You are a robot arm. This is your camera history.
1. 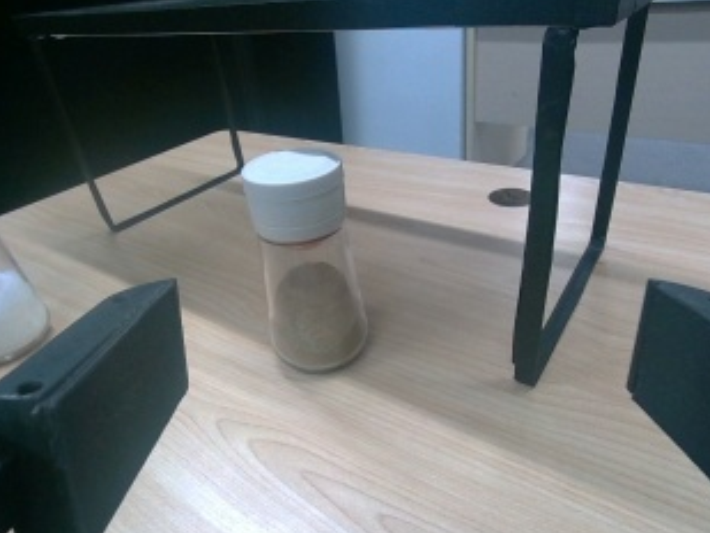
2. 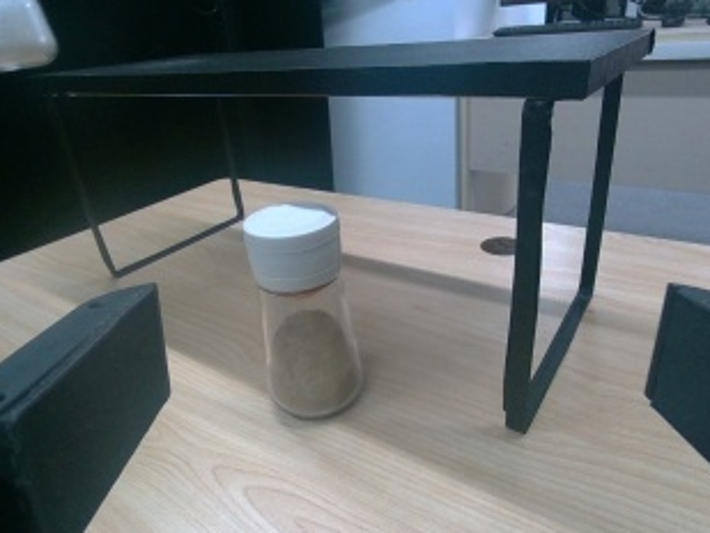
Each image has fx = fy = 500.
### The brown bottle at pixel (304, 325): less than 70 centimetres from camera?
Yes.

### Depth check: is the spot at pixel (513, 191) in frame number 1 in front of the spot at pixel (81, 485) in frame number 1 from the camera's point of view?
No.

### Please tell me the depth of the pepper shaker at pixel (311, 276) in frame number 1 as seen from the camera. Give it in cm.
34.8 centimetres.

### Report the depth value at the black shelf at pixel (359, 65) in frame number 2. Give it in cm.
30.7 centimetres.

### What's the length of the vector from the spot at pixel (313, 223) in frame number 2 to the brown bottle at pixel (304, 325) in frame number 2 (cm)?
7.5 centimetres.

